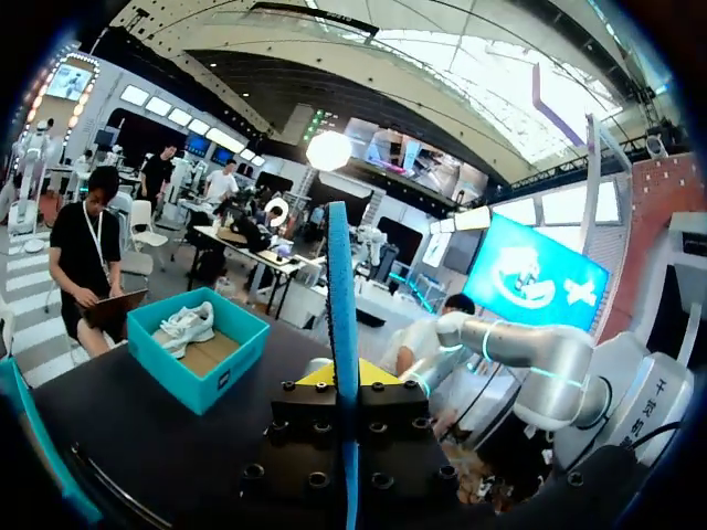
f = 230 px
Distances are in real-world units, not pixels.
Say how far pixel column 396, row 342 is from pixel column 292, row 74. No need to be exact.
6.4 metres
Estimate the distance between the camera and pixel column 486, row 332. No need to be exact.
0.5 metres
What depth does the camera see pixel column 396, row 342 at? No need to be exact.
1.4 metres
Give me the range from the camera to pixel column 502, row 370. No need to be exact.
2.0 metres
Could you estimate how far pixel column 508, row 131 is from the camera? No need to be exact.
3.7 metres
